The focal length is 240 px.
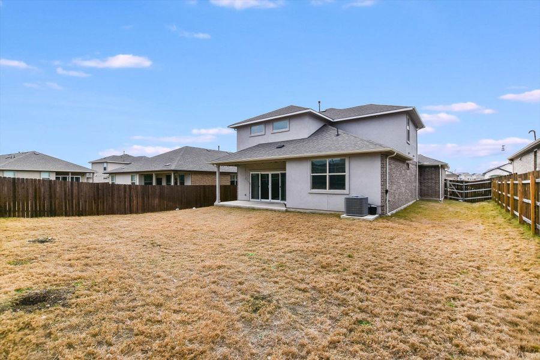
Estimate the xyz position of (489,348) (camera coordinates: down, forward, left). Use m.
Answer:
(1.84, 2.62, -2.39)

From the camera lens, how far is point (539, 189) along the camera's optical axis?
6770mm

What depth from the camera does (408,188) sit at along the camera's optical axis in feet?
48.6

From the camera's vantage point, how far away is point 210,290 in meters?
3.96

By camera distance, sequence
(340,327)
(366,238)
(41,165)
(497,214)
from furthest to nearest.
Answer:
1. (41,165)
2. (497,214)
3. (366,238)
4. (340,327)

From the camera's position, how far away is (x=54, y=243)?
21.6ft

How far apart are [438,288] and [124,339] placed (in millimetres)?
4698

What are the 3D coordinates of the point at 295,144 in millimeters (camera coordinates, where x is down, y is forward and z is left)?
(-2004, 13758, -1456)

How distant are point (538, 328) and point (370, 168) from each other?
804cm

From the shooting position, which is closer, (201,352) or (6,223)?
(201,352)

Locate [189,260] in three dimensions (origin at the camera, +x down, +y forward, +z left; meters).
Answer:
(1.81, 5.45, 1.81)

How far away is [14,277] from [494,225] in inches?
531

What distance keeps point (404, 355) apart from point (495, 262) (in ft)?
14.4

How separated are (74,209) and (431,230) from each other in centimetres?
1602

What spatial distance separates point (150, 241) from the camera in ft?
23.3

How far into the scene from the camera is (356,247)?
6.16m

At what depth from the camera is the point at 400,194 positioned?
12.8m

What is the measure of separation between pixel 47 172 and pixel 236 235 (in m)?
31.2

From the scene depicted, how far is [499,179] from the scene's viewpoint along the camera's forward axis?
45.9 ft

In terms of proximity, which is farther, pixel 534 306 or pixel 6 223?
pixel 6 223

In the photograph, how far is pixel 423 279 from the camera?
4.39m

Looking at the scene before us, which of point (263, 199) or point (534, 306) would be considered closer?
point (534, 306)

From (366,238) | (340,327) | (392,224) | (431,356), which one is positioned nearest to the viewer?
(431,356)
